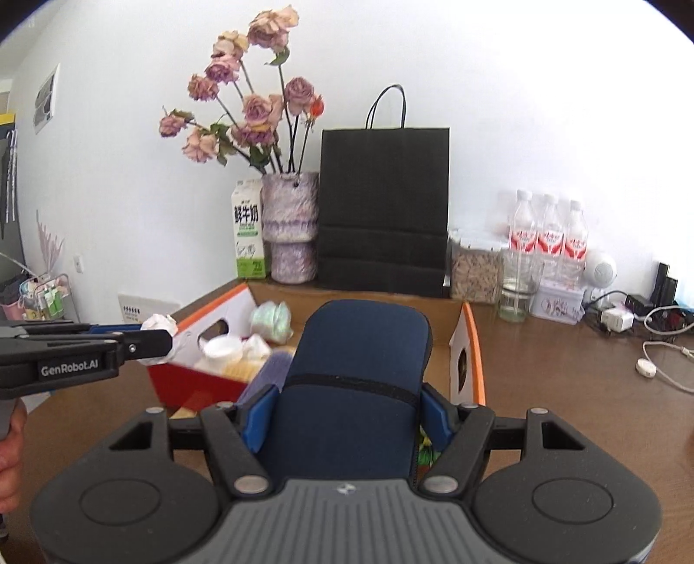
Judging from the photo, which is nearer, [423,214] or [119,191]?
[423,214]

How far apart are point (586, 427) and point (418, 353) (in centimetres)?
28.3

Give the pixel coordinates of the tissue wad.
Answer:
(159,323)

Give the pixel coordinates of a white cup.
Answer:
(224, 349)

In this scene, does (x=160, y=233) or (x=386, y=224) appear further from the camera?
(x=160, y=233)

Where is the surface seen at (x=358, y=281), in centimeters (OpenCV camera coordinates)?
(2.1, -6.3, 64.1)

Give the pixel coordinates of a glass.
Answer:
(516, 286)

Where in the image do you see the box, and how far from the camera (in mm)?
(471, 347), 310 mm

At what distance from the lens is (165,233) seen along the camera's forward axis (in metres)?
0.91

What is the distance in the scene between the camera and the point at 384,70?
551mm

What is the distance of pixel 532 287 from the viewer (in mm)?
504

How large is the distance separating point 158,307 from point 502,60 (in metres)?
1.28

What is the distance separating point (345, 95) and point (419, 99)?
0.16 metres

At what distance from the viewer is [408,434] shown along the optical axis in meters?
0.11

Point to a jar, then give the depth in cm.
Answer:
(475, 267), 56.3 cm

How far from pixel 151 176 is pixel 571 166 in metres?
1.17

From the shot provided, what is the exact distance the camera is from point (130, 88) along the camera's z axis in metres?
0.73

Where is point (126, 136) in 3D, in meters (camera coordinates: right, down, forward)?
(-0.787, -0.626, 0.815)

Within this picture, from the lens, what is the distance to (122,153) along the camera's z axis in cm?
84.7

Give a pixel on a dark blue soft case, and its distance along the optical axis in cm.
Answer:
(360,373), 12.6 cm

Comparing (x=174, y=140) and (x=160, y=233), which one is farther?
(x=160, y=233)

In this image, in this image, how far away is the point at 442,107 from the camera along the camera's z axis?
0.55 meters

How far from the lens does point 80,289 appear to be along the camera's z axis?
1.24 m
